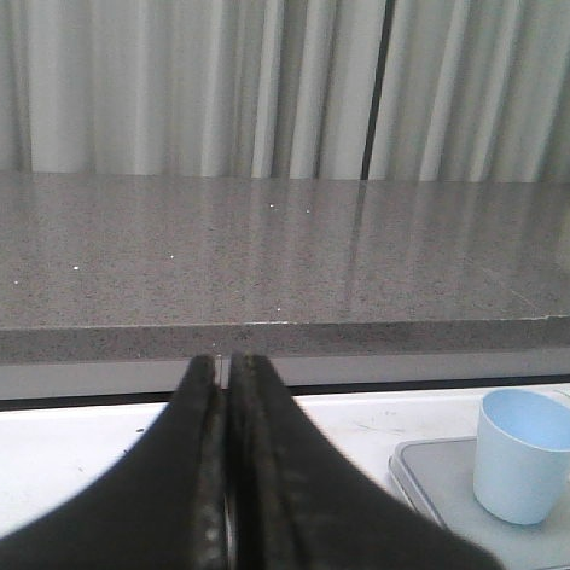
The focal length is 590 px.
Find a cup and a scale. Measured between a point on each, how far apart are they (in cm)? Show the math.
Cup: pixel (529, 454), depth ~ 42.9 cm
Scale: pixel (436, 477), depth ~ 50.6 cm
Difference across the image ~ 6.0 cm
Depth difference = 50.6 - 42.9 = 7.7 cm
Total distance = sqrt(difference across the image**2 + depth difference**2) = sqrt(6.0**2 + 7.7**2) = 9.8 cm
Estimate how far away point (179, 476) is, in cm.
7.4
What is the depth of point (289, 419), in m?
0.093
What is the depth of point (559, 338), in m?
0.693
